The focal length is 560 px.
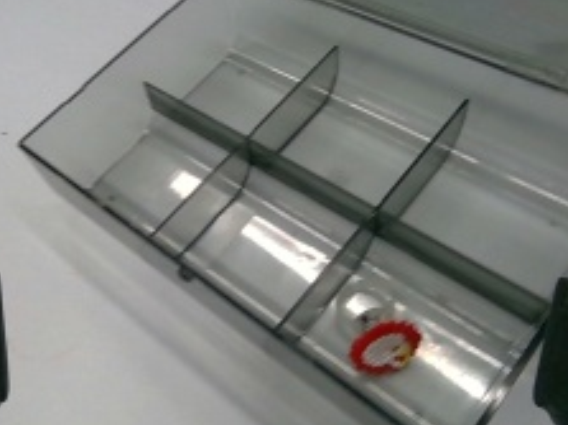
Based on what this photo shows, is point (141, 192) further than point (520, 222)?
Yes

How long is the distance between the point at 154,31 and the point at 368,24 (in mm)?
86

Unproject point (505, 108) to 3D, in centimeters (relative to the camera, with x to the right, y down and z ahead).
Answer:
(8.1, -3.8, 21.9)

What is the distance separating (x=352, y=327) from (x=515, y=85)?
0.100m

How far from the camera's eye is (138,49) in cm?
22.8

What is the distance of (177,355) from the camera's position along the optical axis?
0.197 meters

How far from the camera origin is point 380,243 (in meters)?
0.210

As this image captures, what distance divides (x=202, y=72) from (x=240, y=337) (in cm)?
13.6

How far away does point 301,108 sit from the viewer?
0.790 feet

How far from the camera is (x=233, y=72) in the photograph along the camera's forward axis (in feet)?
0.896

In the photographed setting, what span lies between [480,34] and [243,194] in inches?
5.10

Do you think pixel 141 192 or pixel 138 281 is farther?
pixel 141 192

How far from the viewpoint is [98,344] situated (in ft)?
0.664

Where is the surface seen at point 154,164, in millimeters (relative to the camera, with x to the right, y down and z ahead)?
(-59, -22, 247)

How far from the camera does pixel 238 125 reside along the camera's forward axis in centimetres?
25.4

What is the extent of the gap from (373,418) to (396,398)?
0.033 ft

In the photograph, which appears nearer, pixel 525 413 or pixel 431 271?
pixel 525 413

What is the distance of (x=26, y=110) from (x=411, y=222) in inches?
7.89

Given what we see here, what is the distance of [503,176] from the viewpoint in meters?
0.223

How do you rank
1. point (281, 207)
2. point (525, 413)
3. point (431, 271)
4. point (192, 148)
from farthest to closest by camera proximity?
point (192, 148) → point (281, 207) → point (431, 271) → point (525, 413)

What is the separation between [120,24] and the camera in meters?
0.306

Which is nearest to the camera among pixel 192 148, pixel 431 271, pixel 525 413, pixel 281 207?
pixel 525 413

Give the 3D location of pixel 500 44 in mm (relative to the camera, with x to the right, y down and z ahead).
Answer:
(93, -73, 259)
